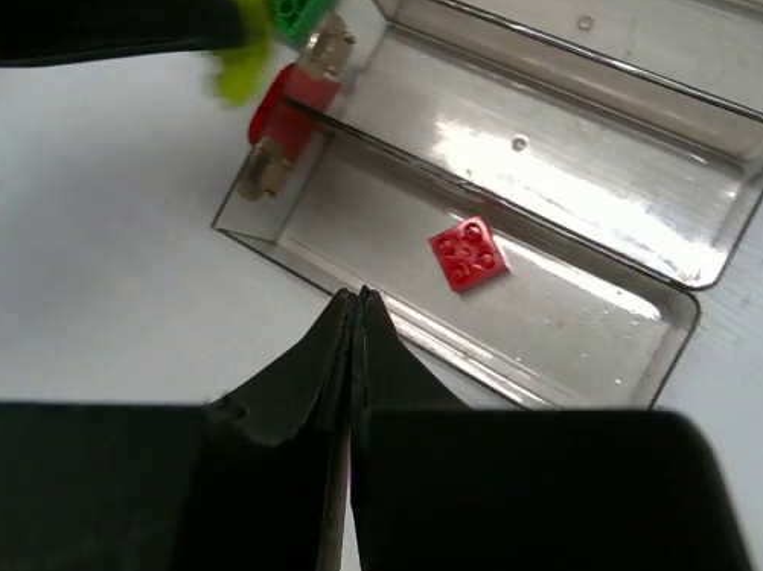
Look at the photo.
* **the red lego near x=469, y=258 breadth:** 3.1 centimeters
